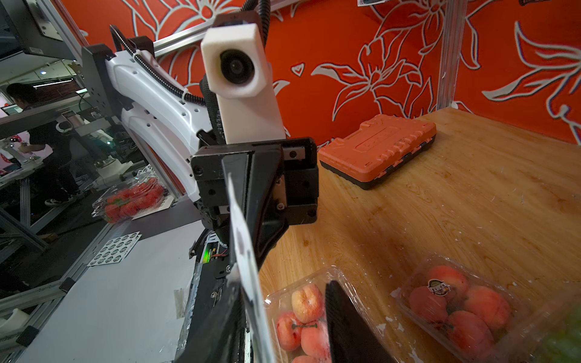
The small peach box at pixel (x=455, y=311) and the spot at (x=379, y=229): which one is nearer to the camera? Answer: The small peach box at pixel (x=455, y=311).
The round sticker at pixel (x=438, y=287) and the orange tool case at pixel (x=377, y=148): which one is nearer to the camera? Answer: The round sticker.
The white sticker sheet at pixel (x=245, y=251) and the large peach box at pixel (x=301, y=317): which one is nearer to the camera? Answer: The white sticker sheet.
The spot at (x=336, y=126) and the spot at (x=205, y=346): which one is nearer to the camera? Answer: The spot at (x=205, y=346).
The spot at (x=423, y=125) and the spot at (x=470, y=259): which one is nearer to the camera? Answer: The spot at (x=470, y=259).
